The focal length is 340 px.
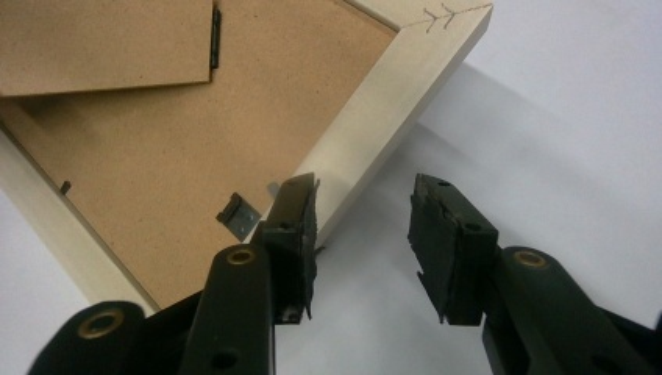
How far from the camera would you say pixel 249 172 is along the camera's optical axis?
14.9 centimetres

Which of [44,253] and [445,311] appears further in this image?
[44,253]

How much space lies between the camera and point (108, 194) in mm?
167

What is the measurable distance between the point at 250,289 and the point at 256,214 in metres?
0.088

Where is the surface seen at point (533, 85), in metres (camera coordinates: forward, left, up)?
(0.186, -0.112, 0.056)

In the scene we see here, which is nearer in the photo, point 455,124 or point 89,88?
point 89,88

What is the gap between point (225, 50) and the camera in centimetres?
15.6

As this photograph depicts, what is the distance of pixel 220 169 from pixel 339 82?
0.065 metres

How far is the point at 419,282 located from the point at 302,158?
3.18 inches

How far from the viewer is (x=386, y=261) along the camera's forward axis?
0.166 metres

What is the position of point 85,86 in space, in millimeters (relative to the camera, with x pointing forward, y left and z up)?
(149, 108, 44)

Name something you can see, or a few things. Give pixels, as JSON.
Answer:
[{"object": "small metal hanger clip", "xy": [241, 214]}]

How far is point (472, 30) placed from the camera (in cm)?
12.2

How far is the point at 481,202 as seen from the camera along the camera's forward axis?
169 mm

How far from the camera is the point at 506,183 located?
0.561 feet

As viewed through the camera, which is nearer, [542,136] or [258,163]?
[258,163]

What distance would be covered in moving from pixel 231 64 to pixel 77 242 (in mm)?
115

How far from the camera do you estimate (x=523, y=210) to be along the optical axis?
0.545 ft
